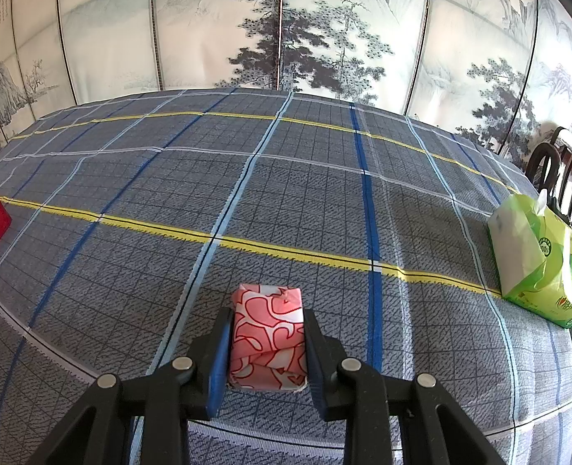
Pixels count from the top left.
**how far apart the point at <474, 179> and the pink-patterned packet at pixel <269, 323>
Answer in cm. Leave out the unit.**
33.5

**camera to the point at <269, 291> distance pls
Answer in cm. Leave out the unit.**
11.4

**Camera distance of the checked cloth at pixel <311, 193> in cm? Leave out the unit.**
20.1

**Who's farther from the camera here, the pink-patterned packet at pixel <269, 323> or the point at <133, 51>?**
point at <133, 51>

